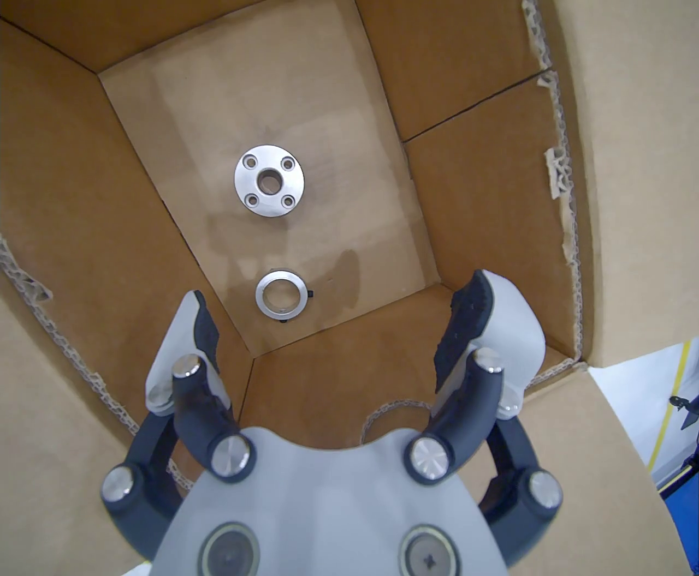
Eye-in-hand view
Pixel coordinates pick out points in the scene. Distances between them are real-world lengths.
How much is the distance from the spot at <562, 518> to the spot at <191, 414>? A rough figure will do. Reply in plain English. About 18cm apart.
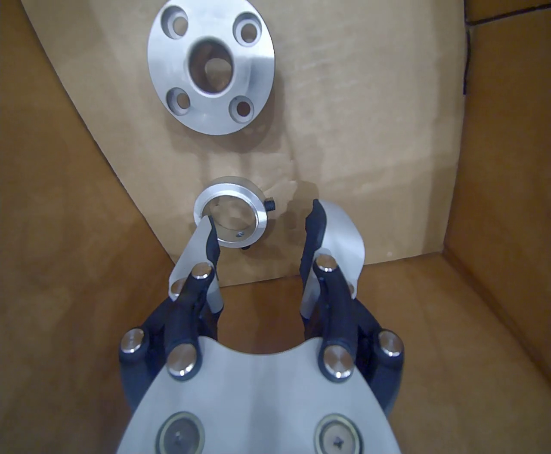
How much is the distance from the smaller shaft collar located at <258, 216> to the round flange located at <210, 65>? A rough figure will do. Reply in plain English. About 9cm apart.
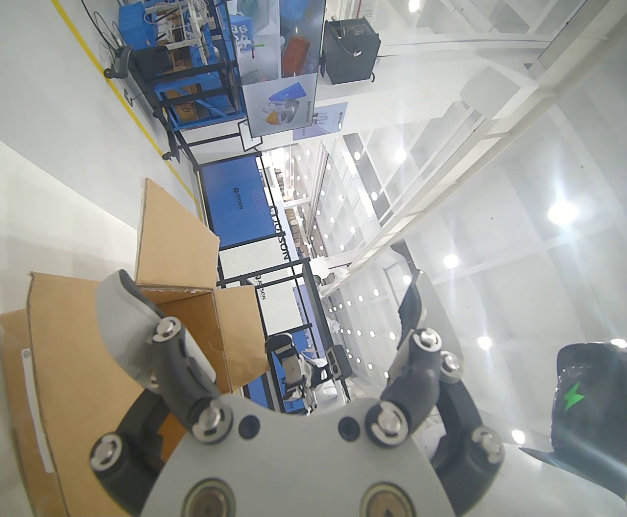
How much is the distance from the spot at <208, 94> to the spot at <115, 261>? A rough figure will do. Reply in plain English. About 257cm apart.
